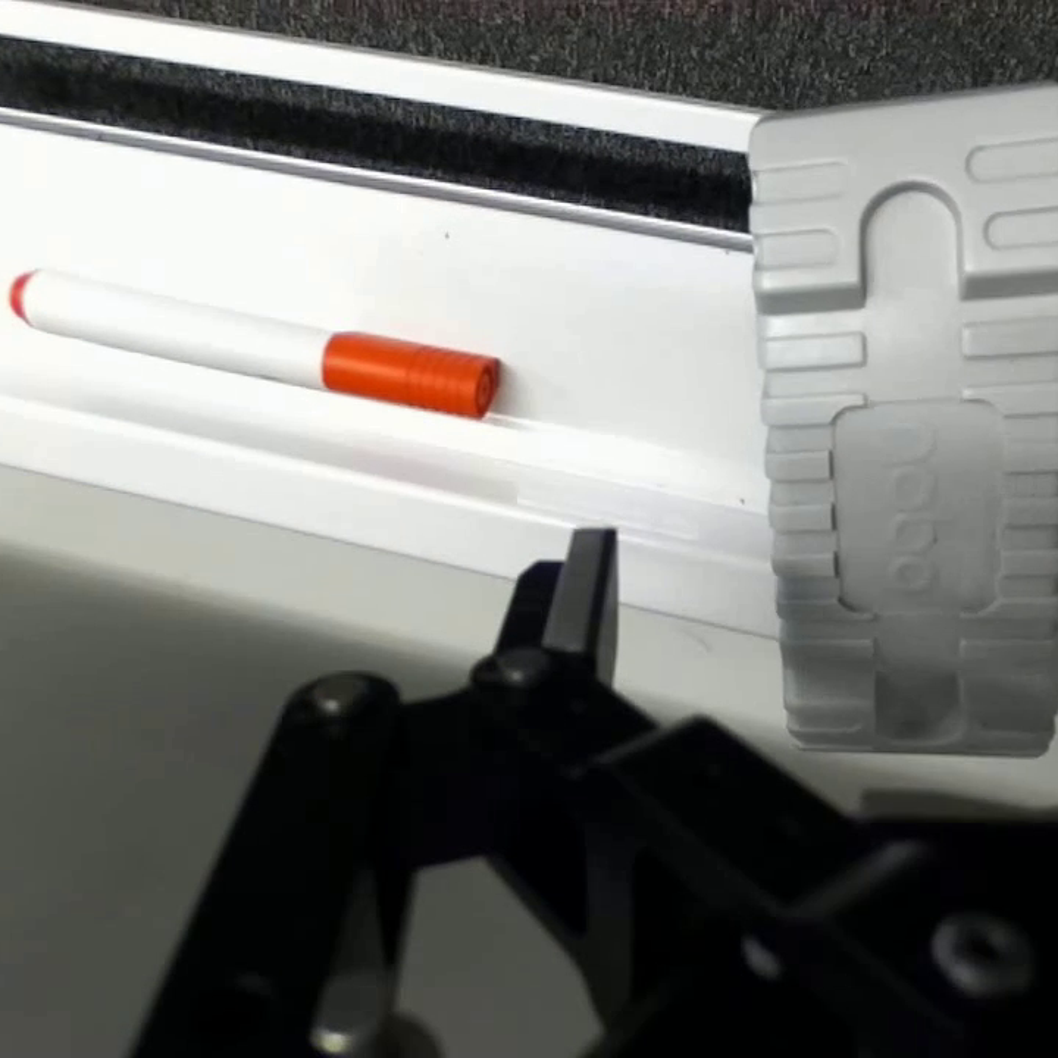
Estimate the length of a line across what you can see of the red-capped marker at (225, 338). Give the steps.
Real size ≈ 13.8 cm
Endpoints: (9, 297), (499, 392)
Size in the image = √((499 − 9)² + (392 − 297)²) = 499 px
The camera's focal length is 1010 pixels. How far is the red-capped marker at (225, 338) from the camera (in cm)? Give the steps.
Distance = focal length × real size / size in the image = 1010 × 13.8 / 499 = 27.9 cm
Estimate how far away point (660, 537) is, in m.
0.27
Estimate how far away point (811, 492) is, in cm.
18.5
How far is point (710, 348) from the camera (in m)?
0.25
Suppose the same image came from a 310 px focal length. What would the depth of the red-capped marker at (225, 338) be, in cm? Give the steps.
Distance = focal length × real size / size in the image = 310 × 13.8 / 499 = 8.6 cm
